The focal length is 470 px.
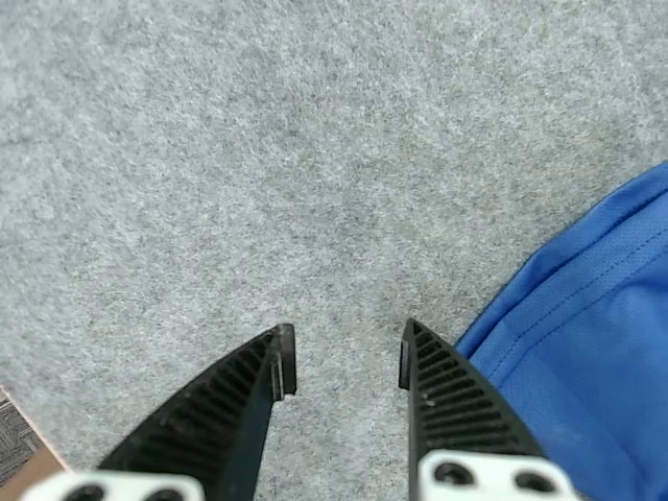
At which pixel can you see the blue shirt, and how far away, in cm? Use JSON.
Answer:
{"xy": [585, 365], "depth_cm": 20.7}

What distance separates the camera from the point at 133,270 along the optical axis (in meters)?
0.204

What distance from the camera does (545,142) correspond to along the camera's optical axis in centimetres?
18.9

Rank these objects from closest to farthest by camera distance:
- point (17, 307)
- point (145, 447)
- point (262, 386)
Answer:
point (145, 447), point (262, 386), point (17, 307)

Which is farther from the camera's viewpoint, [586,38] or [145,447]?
[586,38]

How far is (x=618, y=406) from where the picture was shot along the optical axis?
21.1 centimetres

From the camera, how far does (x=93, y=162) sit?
194mm

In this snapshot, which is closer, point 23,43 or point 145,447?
point 145,447

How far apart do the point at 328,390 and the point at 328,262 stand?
0.060 metres

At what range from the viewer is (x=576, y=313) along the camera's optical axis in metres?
0.202

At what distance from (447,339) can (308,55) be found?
13.2cm

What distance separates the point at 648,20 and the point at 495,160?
0.075m

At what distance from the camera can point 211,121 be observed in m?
0.189

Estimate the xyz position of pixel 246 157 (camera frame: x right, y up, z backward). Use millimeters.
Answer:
(-30, 36, -192)

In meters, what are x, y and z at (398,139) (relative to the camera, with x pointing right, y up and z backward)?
(0.030, 0.043, -0.190)

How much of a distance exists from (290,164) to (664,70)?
5.87 inches

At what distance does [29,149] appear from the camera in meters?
0.193

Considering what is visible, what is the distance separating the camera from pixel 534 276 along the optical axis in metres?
0.201
